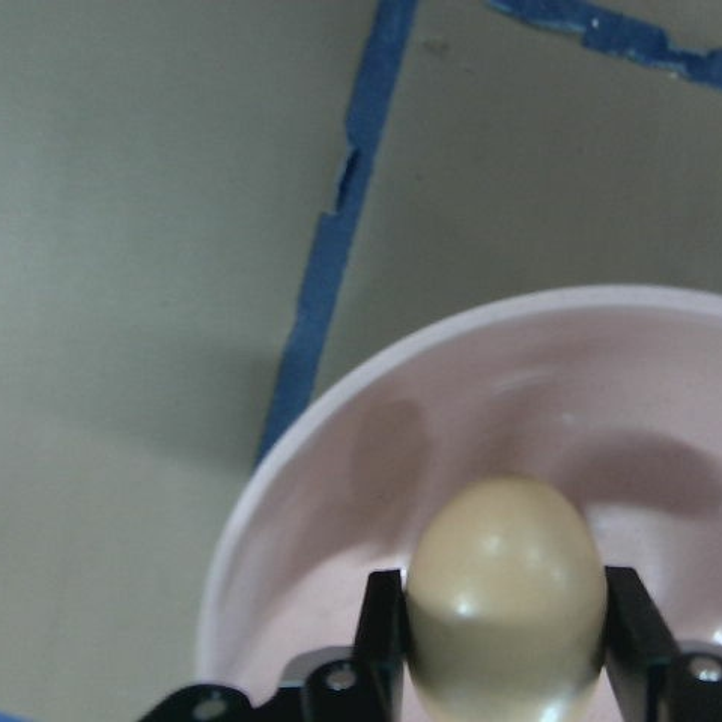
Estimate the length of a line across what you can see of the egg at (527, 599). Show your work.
True size ≈ 4.0 cm
Endpoints: (406, 599), (605, 599)
Size in pixels = 605 − 406 = 199 px
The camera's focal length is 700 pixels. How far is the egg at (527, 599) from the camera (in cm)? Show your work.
Distance from the camera = focal length × true size ÷ size in pixels = 700 × 4.0 ÷ 199 = 14.1 cm
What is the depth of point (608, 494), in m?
0.18
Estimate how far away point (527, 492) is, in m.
0.15
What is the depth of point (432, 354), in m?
0.12
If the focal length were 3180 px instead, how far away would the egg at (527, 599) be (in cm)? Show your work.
Distance from the camera = focal length × true size ÷ size in pixels = 3180 × 4.0 ÷ 199 = 63.9 cm
